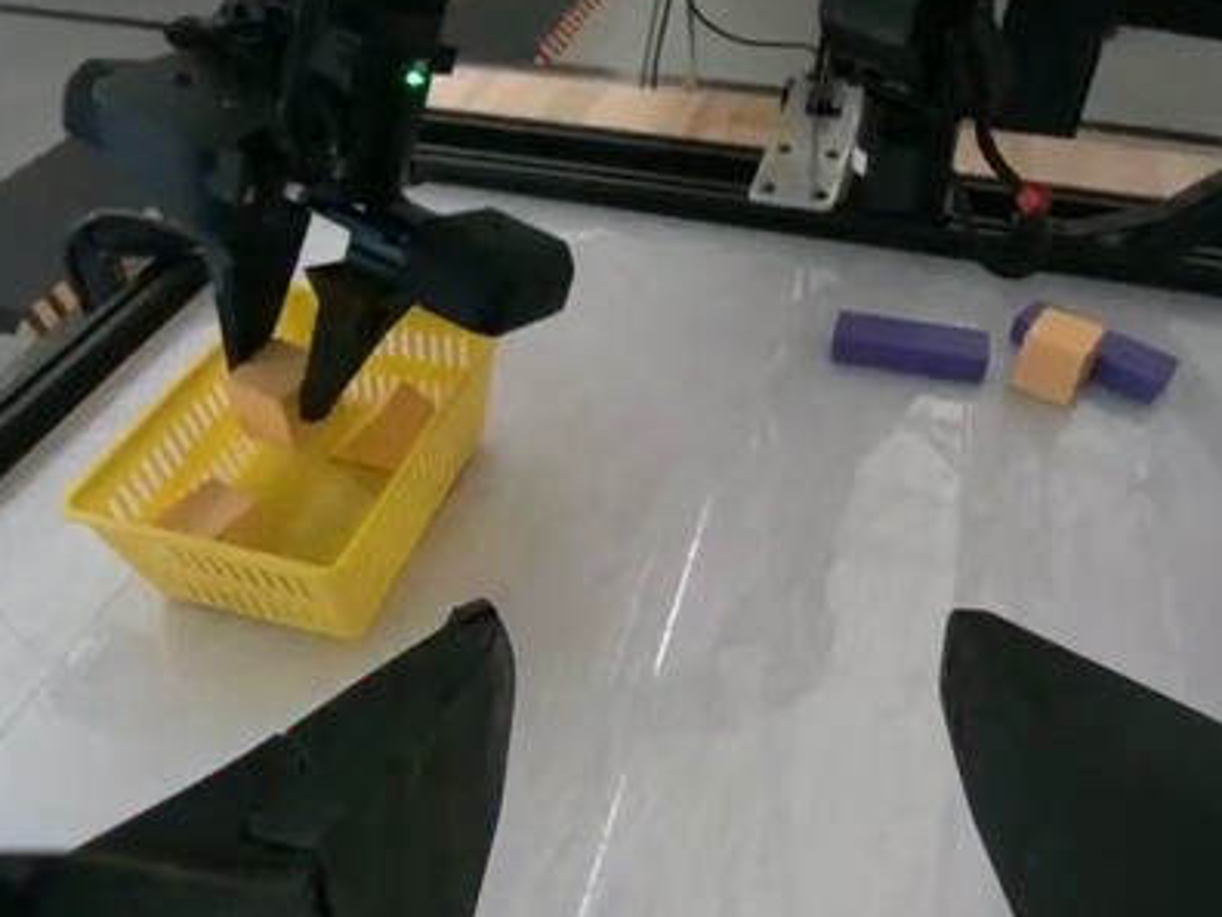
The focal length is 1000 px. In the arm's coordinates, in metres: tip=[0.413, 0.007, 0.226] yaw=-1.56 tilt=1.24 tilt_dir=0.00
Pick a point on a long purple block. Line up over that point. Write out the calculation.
Long purple block: pixel (1137, 368)
Going straight down, the gripper lands: below the picture
Error right in the picture ≈ 0.235 m
Error up in the picture ≈ 0.334 m
Picture right, in the arm's axes = (cos(yaw), sin(yaw)) = (cos(-1.56), sin(-1.56)) = (0.011, -1.000)
Picture up, in the arm's axes = (-sin(yaw), cos(yaw)) = (1.000, 0.011)
Move = error right * picture right + error up * picture up = 0.235 * (0.011, -1.000) + 0.334 * (1.000, 0.011) = (0.337, -0.231) m
Goal = tip + move = (0.413, 0.007) + (0.337, -0.231) = (0.750, -0.224) m
Length of the move = sqrt(0.337^2 + (-0.231)^2) = 0.409 m
Lined up to begin with (within 0.02 m)? 0.409 >= 0.02, so no
